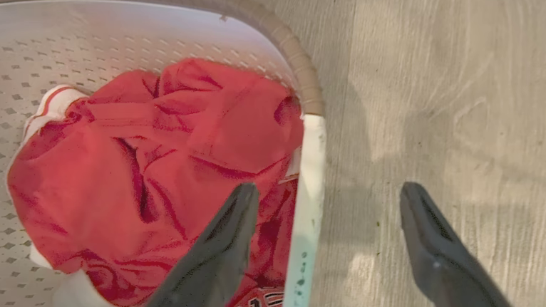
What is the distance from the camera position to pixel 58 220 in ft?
1.013

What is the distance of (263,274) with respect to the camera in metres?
0.281

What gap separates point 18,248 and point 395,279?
324 mm

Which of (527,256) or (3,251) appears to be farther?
(3,251)

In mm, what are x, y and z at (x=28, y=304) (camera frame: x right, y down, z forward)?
(-194, 120, 309)

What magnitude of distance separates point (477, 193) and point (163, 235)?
26.2 cm

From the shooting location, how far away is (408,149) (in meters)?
0.309

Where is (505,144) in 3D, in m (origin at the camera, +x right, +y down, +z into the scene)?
(0.206, -0.008, 0.286)

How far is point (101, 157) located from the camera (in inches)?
11.90

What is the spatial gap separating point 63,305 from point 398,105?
32.9cm

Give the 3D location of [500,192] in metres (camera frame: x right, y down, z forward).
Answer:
(0.196, 0.035, 0.282)

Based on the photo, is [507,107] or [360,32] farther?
[360,32]

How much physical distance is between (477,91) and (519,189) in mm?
94

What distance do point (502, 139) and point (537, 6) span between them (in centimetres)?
13.5

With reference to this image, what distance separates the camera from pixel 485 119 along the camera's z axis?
292 mm

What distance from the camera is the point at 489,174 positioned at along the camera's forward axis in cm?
28.7

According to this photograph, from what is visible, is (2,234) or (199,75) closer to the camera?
(199,75)

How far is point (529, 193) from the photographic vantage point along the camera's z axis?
0.276 meters

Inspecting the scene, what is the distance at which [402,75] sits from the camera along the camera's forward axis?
318 millimetres

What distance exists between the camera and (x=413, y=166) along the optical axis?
30.6 cm

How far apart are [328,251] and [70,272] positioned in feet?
0.711
